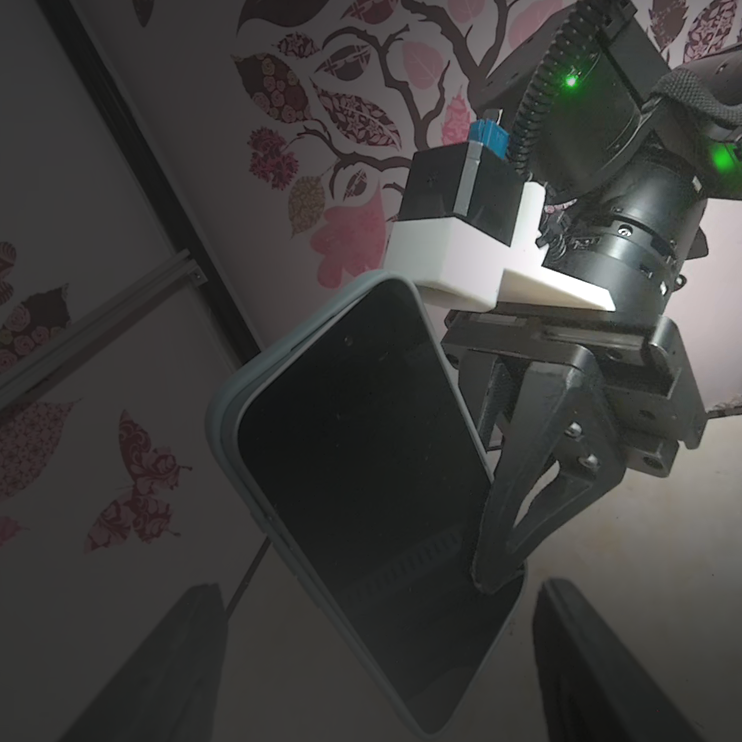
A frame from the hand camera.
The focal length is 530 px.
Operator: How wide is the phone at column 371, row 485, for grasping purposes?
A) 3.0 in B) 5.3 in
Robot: A
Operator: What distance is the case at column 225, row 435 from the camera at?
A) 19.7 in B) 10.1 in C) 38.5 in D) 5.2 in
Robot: D
